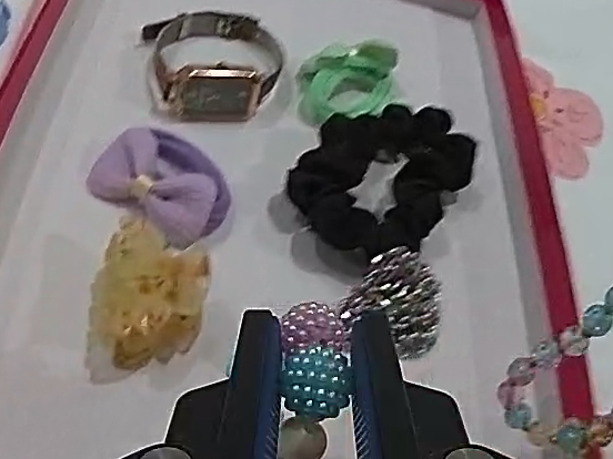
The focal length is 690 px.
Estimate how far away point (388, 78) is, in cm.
31.2
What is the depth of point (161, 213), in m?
0.233
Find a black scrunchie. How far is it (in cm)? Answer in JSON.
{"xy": [440, 159], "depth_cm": 26.4}
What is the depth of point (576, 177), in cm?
32.8
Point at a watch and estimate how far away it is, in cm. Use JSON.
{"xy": [199, 89], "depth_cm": 26.8}
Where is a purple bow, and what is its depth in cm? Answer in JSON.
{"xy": [150, 169], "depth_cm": 24.0}
